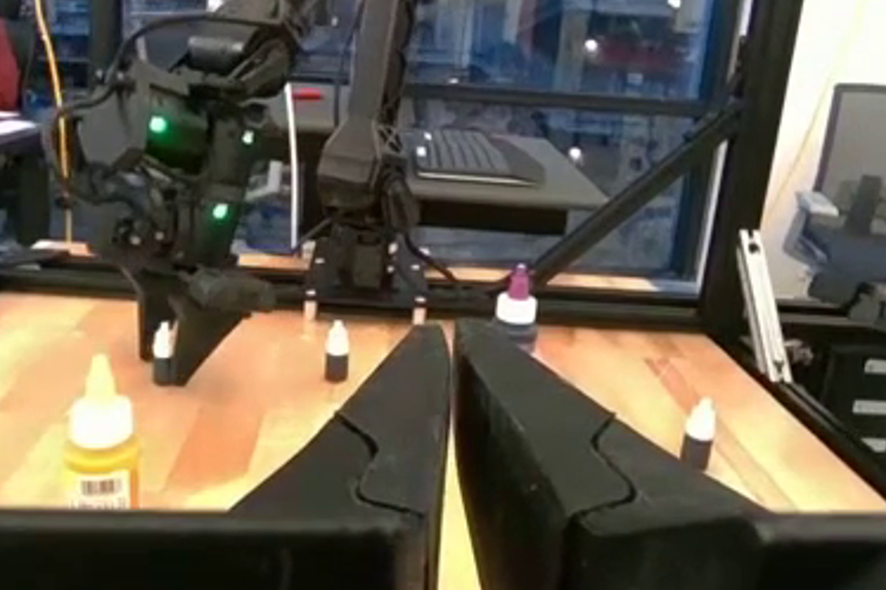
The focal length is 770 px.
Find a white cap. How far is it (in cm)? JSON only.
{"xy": [105, 408], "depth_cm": 35.7}
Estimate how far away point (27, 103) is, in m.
2.644
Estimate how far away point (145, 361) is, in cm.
62.8
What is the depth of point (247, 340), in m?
0.685
